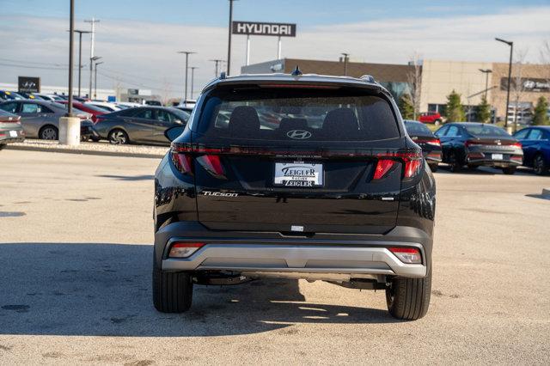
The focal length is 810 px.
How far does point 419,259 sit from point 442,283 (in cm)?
232

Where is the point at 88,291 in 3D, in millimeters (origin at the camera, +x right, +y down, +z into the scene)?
(-1562, 909, 6746)

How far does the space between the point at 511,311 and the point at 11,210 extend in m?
7.64

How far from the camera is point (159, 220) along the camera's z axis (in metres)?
5.64

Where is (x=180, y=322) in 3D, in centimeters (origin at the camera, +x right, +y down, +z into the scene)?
(-69, 102, 590)

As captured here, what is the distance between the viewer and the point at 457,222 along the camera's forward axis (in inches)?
487

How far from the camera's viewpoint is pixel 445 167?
2725 cm

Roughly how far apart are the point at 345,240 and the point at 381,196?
0.39 meters

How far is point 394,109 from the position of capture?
5703 mm

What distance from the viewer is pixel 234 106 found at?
5.72 metres

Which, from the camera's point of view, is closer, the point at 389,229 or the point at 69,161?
the point at 389,229

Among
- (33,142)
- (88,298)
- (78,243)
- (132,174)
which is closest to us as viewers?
(88,298)

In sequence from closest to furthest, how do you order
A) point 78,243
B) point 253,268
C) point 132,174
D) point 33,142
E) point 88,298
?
1. point 253,268
2. point 88,298
3. point 78,243
4. point 132,174
5. point 33,142

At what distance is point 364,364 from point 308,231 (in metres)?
0.94

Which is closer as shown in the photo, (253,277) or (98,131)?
(253,277)

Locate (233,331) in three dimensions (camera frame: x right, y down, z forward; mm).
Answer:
(-295, 1050, 5719)

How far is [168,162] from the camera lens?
18.9 feet

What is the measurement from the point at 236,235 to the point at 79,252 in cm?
371

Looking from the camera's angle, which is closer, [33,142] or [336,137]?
[336,137]

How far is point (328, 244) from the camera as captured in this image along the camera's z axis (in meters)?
5.30

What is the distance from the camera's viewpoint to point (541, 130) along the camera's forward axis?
86.7ft

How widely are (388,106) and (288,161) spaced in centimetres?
87

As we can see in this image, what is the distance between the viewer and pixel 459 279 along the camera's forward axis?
7875mm
